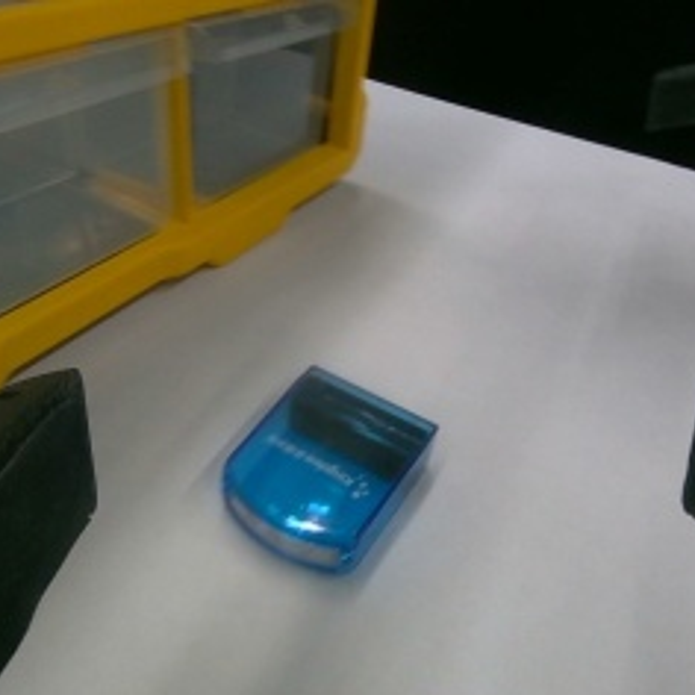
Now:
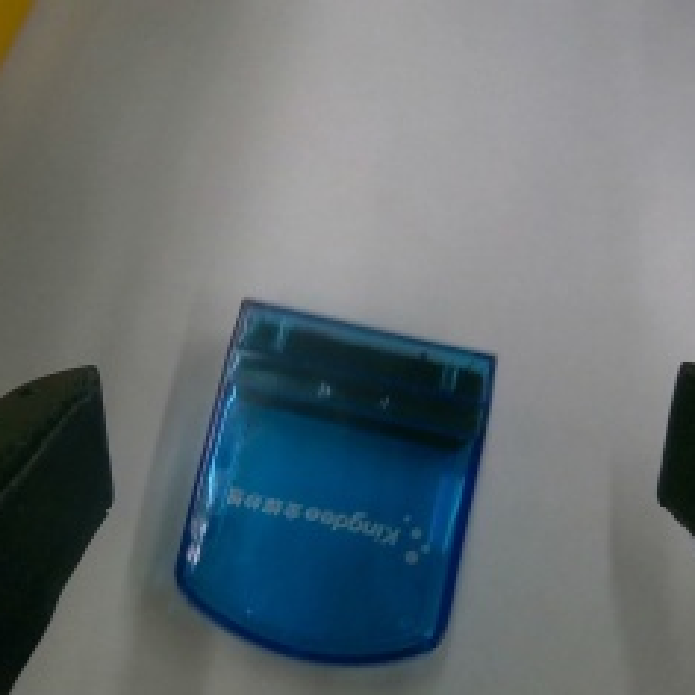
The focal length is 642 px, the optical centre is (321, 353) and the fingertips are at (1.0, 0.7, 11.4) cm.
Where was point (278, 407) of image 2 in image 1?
[309, 412]
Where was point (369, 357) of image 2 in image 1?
[366, 406]
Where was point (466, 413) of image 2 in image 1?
[410, 446]
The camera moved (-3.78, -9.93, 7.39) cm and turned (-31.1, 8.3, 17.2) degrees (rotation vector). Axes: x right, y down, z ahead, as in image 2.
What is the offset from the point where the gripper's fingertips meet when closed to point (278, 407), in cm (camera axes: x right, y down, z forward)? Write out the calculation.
In image 1: (309, 412)
Lens distortion: small
Corrected for the turn = (309, 412) rotated by (31.1, -8.3, -17.2) degrees = (171, 62)
Shift in y = 62 − 407 = -345 px
Pixels from centre = 62 − 353 = -291 px
Depth = (focal length × move down − pixels from centre × move ahead) ÷ shift = (642 × (-9.93) − (-291) × 7.39) ÷ (-345) = (-6375.06 − (-2150.49)) ÷ (-345) = -4224.57 ÷ (-345) = 12.2 cm
Right of the camera = (x − centre x) × depth ÷ focal length = (278 − 321) × 12.2 ÷ 642 = -0.8 cm
Down from the camera = (y − centre y) × depth ÷ focal length = (407 − 353) × 12.2 ÷ 642 = 1.0 cm
From the fingertips = (right, down, depth) − fingertips = (-0.8, 1.0, 12.2) − (1.0, 0.7, 11.4) = (-1.8, 0.3, 0.8) cm
Would the fingertips close on that exact spot? maybe
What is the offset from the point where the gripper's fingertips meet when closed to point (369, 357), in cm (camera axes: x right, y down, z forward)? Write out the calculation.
In image 1: (366, 406)
Lens distortion: small
Corrected for the turn = (366, 406) rotated by (31.1, -8.3, -17.2) degrees = (229, 37)
Shift in y = 37 − 357 = -320 px
Pixels from centre = 37 − 353 = -316 px
Depth = (focal length × move down − pixels from centre × move ahead) ÷ shift = (642 × (-9.93) − (-316) × 7.39) ÷ (-320) = (-6375.06 − (-2335.24)) ÷ (-320) = -4039.82 ÷ (-320) = 12.6 cm
Right of the camera = (x − centre x) × depth ÷ focal length = (369 − 321) × 12.6 ÷ 642 = 0.9 cm
Down from the camera = (y − centre y) × depth ÷ focal length = (357 − 353) × 12.6 ÷ 642 = 0.1 cm
From the fingertips = (right, down, depth) − fingertips = (0.9, 0.1, 12.6) − (1.0, 0.7, 11.4) = (-0.1, -0.6, 1.2) cm
Would the fingertips close on that exact spot? maybe
